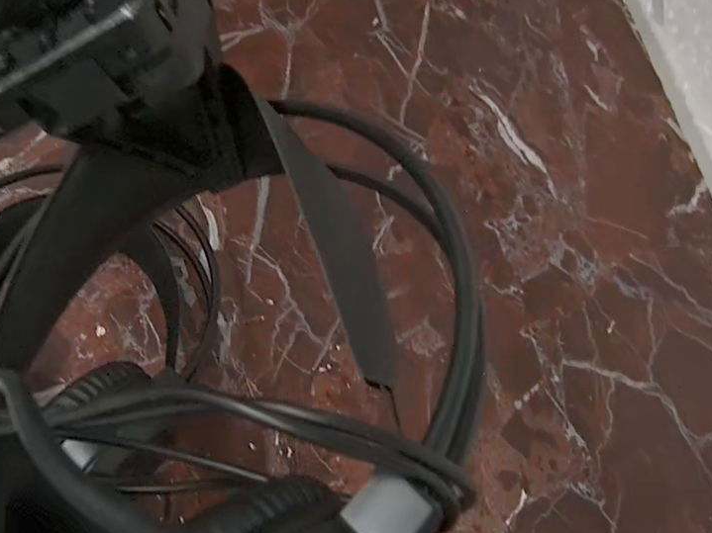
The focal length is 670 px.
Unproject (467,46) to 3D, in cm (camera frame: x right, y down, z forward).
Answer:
(10.2, -19.4, 64.9)

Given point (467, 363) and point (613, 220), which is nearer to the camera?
point (467, 363)

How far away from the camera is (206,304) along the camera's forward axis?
47.0 cm

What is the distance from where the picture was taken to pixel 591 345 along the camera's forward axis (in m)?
0.55

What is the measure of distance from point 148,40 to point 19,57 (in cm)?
3.8

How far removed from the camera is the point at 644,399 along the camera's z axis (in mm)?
549

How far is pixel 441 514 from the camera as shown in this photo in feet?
0.55

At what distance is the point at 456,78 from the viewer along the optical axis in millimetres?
628

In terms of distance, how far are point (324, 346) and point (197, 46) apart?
1.043 feet

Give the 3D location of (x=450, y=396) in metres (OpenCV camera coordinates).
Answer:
(0.024, 0.032, 0.179)

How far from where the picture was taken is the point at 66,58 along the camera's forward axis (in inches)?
6.69

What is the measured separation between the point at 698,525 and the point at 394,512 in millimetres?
451

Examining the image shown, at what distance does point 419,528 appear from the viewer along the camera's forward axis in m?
0.16

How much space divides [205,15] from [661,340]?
0.49m

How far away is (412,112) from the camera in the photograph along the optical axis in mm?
597

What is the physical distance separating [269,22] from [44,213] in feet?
1.31

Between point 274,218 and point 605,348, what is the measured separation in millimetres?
283

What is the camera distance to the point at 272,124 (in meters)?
0.22

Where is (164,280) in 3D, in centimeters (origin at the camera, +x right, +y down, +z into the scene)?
(-12.7, 0.9, 43.0)
